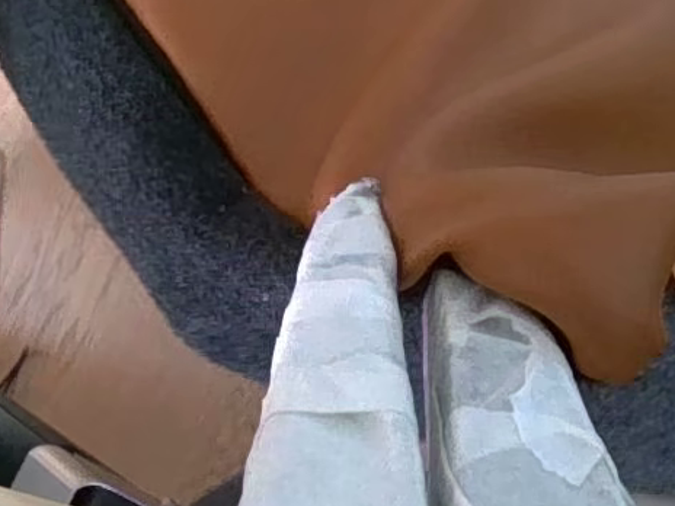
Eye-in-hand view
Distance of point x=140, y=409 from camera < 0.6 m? No.
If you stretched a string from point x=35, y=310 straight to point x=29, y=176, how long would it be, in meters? About 0.24 m.
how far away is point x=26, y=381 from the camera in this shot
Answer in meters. About 1.31 m.
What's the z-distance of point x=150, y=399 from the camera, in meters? About 1.14 m.
